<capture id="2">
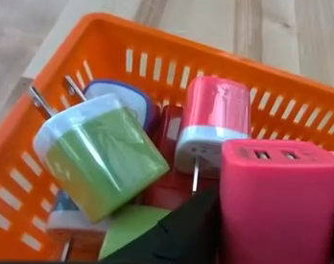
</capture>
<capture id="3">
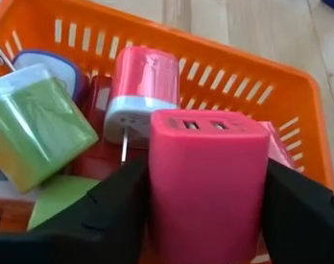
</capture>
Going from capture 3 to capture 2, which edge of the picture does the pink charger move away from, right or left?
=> left
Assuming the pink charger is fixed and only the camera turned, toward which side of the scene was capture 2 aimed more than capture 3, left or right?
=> left
